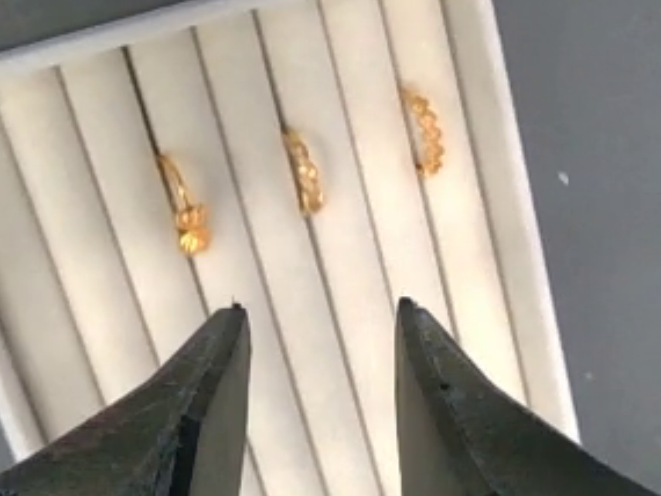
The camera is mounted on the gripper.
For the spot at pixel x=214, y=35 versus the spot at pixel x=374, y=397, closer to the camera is the spot at pixel x=214, y=35.
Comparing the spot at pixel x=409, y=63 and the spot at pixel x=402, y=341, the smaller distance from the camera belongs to the spot at pixel x=402, y=341.
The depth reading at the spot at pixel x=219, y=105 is 8.3 inches.
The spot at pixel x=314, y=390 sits 9.2 inches from the camera.
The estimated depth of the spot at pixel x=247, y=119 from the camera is 8.4 inches.
